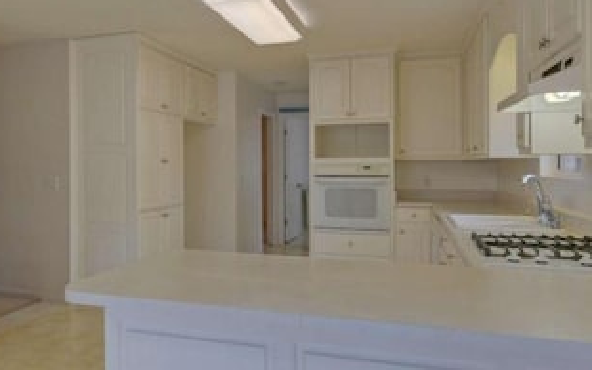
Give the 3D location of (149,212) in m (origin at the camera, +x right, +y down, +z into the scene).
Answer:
(-1.31, 0.25, 4.77)

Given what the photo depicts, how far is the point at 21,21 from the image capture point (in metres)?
3.97

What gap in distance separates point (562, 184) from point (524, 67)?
3.62ft

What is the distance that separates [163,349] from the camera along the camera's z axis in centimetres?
158

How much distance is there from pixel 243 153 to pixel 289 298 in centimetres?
552

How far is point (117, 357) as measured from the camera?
1603mm

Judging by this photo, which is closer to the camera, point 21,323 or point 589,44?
point 589,44

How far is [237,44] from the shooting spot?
5169 mm

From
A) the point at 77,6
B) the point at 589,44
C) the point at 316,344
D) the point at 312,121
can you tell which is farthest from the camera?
the point at 312,121

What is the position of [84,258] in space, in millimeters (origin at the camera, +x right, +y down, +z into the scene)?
(-1863, 649, 4614)

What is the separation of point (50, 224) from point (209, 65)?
8.39 feet

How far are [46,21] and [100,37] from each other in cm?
58

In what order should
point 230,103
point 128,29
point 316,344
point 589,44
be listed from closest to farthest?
point 316,344 < point 589,44 < point 128,29 < point 230,103

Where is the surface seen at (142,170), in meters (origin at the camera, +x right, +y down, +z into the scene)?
(-1.33, -0.12, 4.62)

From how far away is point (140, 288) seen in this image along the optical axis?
157 centimetres

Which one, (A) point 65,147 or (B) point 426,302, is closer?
(B) point 426,302

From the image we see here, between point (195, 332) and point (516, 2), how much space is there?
2.50m

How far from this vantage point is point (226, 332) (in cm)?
154

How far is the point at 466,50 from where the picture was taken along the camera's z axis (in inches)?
217

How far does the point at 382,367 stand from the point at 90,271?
3.76 meters

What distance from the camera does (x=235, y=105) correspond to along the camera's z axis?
662 centimetres

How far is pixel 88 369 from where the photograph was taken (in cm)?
313
